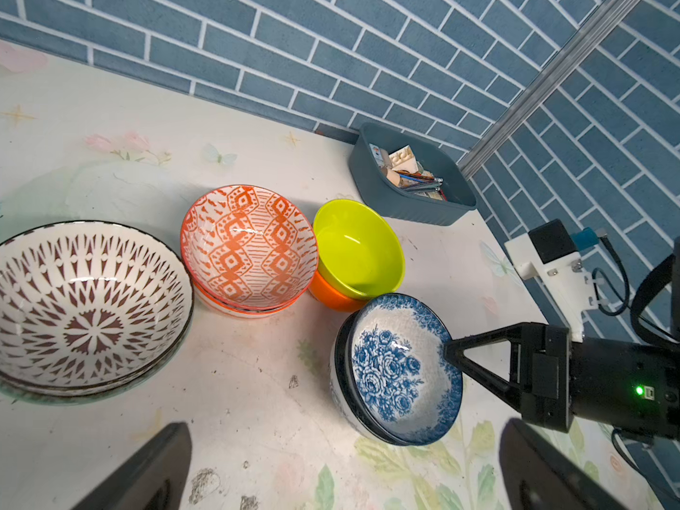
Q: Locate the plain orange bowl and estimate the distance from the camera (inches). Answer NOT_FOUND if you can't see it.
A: x=331, y=297, 13.1in
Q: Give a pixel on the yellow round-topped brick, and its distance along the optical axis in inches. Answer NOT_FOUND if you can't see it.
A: NOT_FOUND
